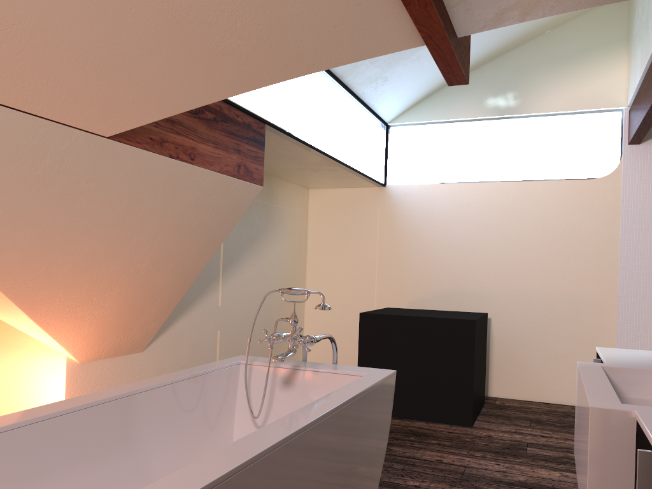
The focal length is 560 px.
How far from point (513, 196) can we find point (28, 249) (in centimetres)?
403

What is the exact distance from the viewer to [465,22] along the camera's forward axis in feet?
7.77

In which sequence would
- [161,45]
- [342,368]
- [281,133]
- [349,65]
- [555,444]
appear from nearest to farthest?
[161,45] < [342,368] < [281,133] < [555,444] < [349,65]

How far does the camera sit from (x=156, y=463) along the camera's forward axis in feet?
6.84

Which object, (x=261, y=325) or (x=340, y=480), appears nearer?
(x=340, y=480)

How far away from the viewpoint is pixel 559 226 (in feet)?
15.9

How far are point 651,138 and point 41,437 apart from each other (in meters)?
4.84

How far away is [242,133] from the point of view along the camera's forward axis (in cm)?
297

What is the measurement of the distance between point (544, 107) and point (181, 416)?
4.18 metres

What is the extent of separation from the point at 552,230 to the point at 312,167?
7.03ft

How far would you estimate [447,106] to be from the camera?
17.3 feet

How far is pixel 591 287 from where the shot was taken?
474 cm

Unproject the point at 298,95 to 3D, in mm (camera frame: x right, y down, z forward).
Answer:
(-181, -1120, 3691)

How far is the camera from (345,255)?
18.3 feet

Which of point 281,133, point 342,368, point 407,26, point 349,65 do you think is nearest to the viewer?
point 407,26

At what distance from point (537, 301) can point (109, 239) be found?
3.72 m

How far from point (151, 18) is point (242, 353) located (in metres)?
3.30

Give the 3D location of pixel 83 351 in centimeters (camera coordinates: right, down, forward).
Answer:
(-127, 44, 296)

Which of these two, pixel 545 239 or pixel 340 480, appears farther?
pixel 545 239

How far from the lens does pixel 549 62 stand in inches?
195

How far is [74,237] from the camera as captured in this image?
7.54ft

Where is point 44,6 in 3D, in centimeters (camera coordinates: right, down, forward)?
(-72, -66, 144)
